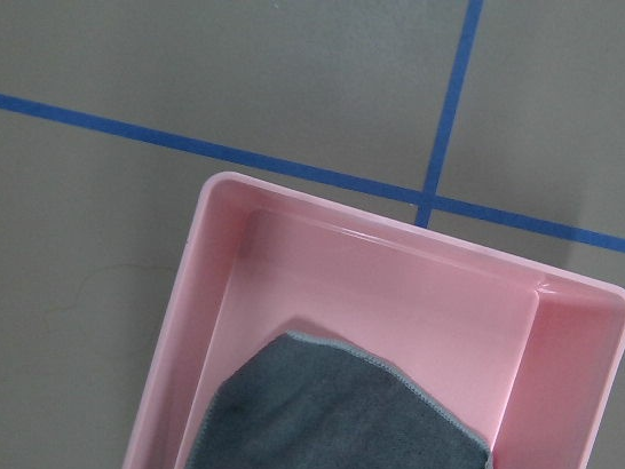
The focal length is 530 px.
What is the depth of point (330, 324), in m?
0.384
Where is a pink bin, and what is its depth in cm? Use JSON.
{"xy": [514, 340], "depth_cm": 38.7}
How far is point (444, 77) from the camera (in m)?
0.376
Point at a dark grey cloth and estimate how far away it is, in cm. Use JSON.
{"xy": [323, 451], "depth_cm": 36.9}
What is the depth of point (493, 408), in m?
0.391
